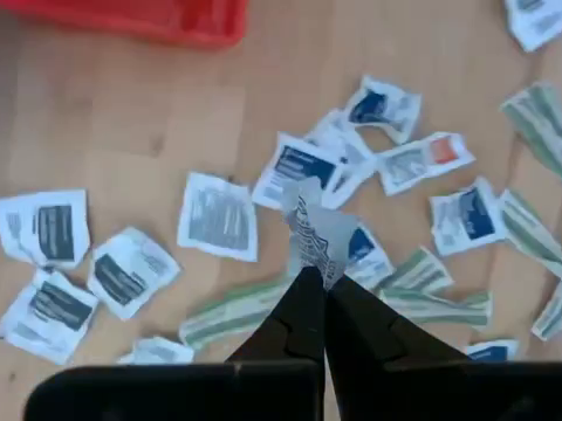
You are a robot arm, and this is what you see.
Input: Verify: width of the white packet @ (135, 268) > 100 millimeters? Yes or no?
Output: no
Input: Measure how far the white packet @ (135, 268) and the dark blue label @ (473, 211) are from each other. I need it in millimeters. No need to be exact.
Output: about 229 millimeters
